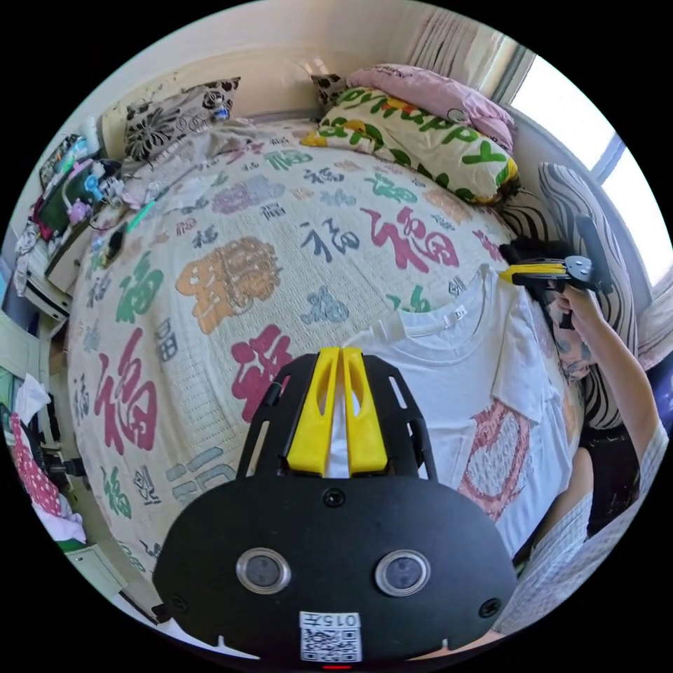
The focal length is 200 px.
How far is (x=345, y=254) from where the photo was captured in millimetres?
393

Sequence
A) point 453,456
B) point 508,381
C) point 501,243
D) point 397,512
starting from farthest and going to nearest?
point 501,243, point 508,381, point 453,456, point 397,512

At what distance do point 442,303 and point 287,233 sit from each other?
14.83 inches

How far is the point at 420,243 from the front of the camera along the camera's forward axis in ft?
1.445

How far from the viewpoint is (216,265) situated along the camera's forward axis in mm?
350

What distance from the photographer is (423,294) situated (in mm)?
383

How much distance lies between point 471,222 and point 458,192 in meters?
0.196

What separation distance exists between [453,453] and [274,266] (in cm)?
49.4

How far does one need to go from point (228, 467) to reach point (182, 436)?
0.090m

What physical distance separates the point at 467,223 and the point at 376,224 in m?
0.421

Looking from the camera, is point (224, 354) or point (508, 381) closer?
point (224, 354)

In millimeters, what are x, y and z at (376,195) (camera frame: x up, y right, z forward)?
(449, 112, 496)

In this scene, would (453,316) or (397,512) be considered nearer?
(397,512)

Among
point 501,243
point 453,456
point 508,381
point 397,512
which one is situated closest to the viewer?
point 397,512

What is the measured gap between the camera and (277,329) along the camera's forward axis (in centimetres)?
32.3

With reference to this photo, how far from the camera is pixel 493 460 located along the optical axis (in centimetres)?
28.9

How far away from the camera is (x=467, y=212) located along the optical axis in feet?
1.957

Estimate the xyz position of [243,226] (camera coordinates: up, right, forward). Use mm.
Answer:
(285, -235, 395)

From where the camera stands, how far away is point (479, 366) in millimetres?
348

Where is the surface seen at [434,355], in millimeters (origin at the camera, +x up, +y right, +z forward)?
(-22, 176, 340)

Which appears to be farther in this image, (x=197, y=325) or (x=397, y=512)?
(x=197, y=325)

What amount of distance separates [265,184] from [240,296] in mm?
423

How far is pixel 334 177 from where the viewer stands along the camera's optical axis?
508 millimetres
